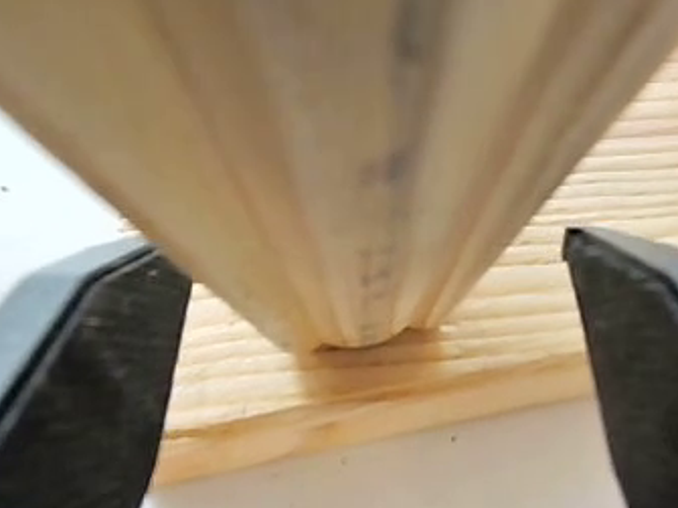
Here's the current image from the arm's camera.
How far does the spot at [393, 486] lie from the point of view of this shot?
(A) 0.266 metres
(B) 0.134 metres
B
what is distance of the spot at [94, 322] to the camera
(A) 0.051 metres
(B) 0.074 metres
B
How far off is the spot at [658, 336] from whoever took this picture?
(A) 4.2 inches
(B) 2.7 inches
B
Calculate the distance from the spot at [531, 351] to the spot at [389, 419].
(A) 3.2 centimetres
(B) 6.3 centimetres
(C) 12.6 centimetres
A
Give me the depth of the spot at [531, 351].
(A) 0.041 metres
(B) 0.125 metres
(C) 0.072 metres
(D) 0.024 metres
B
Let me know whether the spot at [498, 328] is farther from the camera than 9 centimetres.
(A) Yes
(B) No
A
